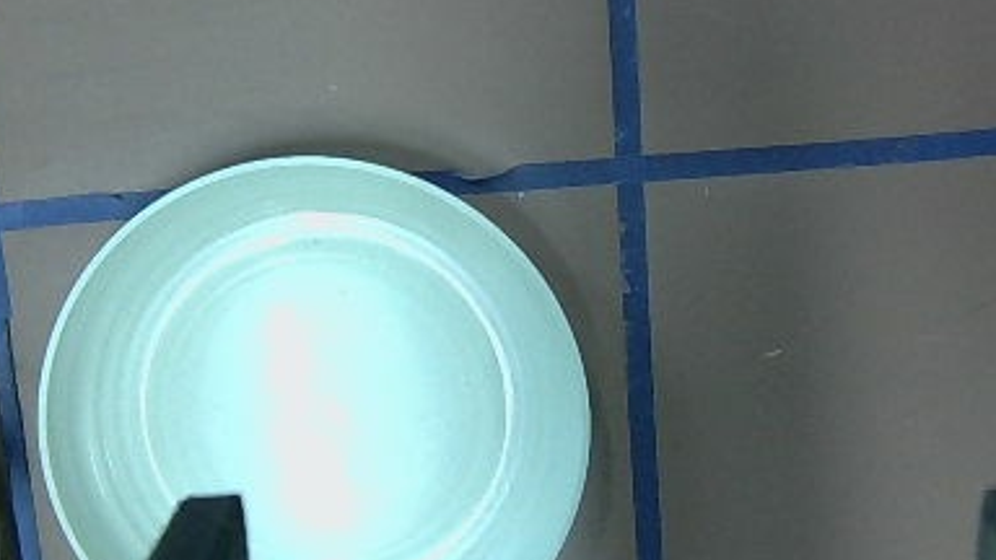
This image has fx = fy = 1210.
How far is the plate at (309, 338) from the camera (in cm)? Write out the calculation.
Real size ~ 19.6 cm
Edges: (78, 283), (557, 554)
Size in the image = sqrt((557 - 78)**2 + (554 - 283)**2) = 550 px
Depth = focal length * real size / size in the image = 1210 * 19.6 / 550 = 43.1 cm
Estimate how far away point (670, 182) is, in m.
0.444
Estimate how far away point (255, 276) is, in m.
0.439
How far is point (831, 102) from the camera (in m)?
0.440
